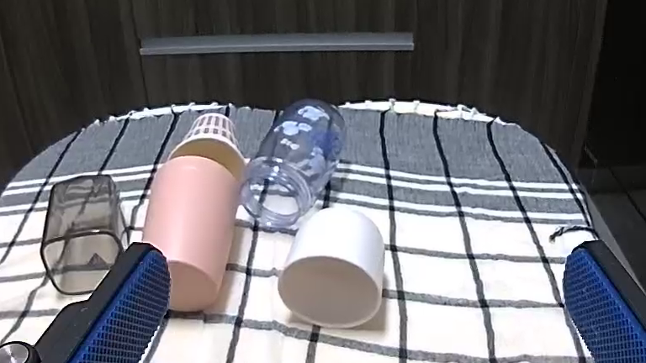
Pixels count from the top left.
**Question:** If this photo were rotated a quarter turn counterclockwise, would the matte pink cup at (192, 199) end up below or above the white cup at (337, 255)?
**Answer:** Below.

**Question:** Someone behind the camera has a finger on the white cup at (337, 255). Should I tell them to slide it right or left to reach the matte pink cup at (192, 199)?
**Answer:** Left.

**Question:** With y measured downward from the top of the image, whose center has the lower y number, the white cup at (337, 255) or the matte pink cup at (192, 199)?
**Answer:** The matte pink cup.

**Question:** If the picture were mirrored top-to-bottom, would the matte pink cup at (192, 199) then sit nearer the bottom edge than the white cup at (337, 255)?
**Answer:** Yes.

